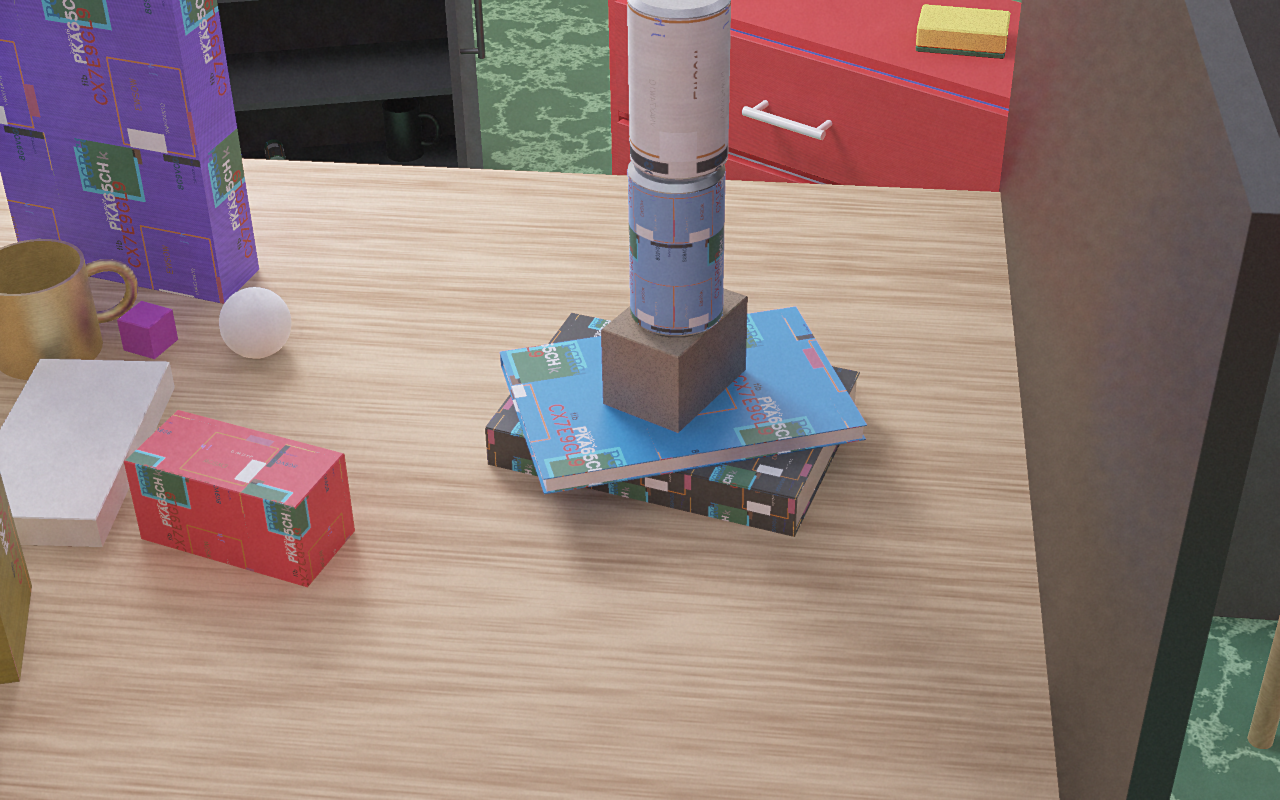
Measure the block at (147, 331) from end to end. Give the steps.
True span: about 4.8 cm
Endpoints: (142, 301), (153, 358)
Span in the image = sqrt((153 - 142)^2 + (358 - 301)^2) = 58 px
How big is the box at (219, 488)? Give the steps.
True span: about 16.2 cm
Endpoints: (124, 461), (354, 528)
Span in the image = sqrt((354 - 124)^2 + (528 - 461)^2) = 240 px
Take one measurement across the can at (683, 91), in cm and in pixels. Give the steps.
True span: about 6.4 cm
Endpoints: (629, 91), (728, 91)
Span in the image = 728 - 629 = 99 px
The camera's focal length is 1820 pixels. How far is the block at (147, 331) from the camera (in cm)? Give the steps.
Depth = focal length * true span / span in the image = 1820 * 4.8 / 58 = 150.6 cm
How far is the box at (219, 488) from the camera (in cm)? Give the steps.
Depth = focal length * true span / span in the image = 1820 * 16.2 / 240 = 122.8 cm
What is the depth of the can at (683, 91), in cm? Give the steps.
Depth = focal length * true span / span in the image = 1820 * 6.4 / 99 = 117.7 cm
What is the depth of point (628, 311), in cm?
129.9
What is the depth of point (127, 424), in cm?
134.5
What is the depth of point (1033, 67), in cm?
144.1
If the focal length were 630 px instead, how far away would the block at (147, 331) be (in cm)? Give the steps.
Depth = focal length * true span / span in the image = 630 * 4.8 / 58 = 52.1 cm
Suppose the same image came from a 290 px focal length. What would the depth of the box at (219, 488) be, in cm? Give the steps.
Depth = focal length * true span / span in the image = 290 * 16.2 / 240 = 19.6 cm
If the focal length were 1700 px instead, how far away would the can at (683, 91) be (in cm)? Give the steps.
Depth = focal length * true span / span in the image = 1700 * 6.4 / 99 = 109.9 cm
